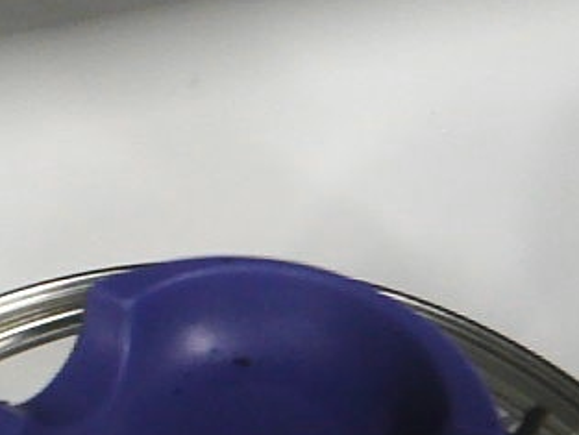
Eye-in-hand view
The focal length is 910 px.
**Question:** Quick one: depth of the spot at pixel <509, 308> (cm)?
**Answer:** 47.3 cm

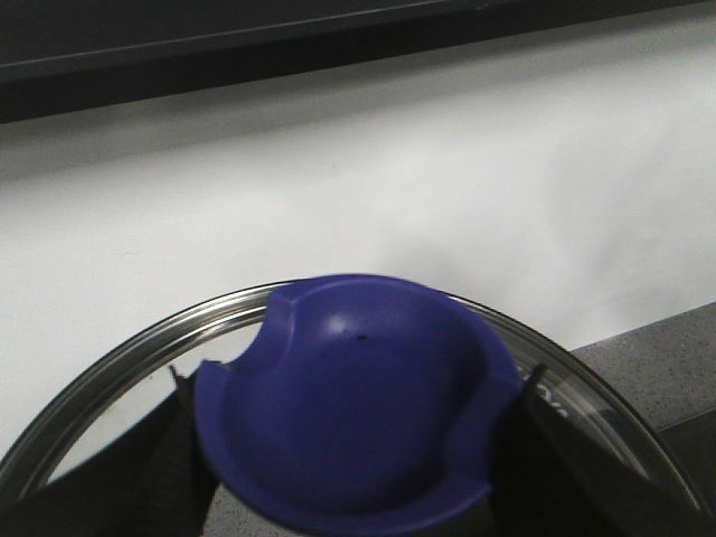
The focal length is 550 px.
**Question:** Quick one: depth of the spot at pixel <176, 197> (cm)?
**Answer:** 32.3 cm

